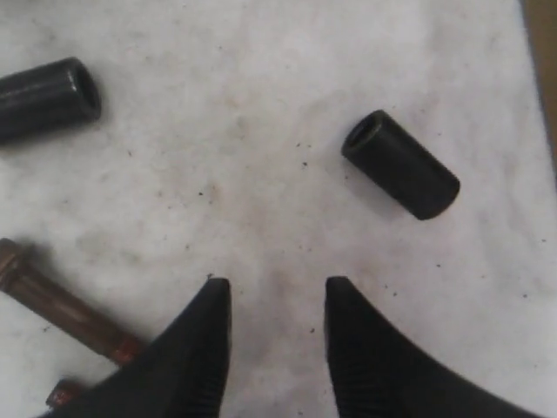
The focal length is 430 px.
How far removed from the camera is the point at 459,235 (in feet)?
0.486

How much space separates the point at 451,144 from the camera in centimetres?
14.1

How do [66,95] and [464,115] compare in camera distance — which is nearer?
[66,95]

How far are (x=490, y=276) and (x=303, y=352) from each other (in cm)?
7.2

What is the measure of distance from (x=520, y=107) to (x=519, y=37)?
0.022m

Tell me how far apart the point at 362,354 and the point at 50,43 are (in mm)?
115

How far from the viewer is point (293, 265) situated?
0.143 meters

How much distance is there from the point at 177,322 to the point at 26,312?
0.248 ft

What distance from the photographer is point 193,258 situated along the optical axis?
0.139 m

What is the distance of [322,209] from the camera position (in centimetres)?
14.0

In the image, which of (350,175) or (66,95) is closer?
(66,95)

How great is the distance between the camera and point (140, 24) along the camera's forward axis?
4.84 inches

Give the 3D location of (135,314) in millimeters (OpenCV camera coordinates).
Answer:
(-47, 41, 140)

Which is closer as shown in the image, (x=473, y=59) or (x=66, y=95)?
(x=66, y=95)

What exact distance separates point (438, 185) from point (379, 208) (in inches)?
0.87

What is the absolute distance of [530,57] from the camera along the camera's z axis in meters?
0.138

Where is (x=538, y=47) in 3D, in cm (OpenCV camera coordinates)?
(8.1, -4.4, 13.3)

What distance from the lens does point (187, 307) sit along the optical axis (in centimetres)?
9.6

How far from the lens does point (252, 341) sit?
14.7 cm

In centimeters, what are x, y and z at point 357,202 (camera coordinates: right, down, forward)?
(2.6, 0.5, 14.1)

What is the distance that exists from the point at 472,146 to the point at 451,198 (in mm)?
25
